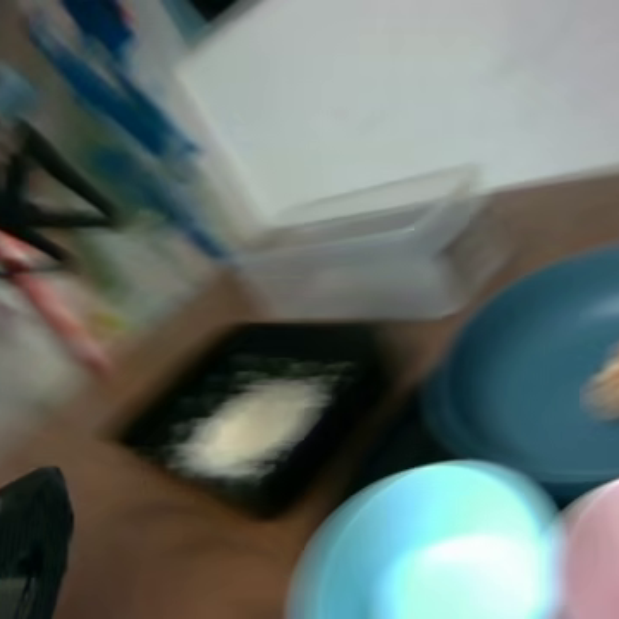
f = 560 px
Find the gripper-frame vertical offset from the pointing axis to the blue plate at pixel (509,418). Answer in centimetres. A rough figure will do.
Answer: Down: 14 centimetres.
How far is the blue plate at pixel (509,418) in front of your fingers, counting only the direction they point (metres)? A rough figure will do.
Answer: 0.22 metres.
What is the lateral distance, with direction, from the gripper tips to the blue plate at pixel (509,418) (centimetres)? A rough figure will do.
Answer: Right: 10 centimetres.
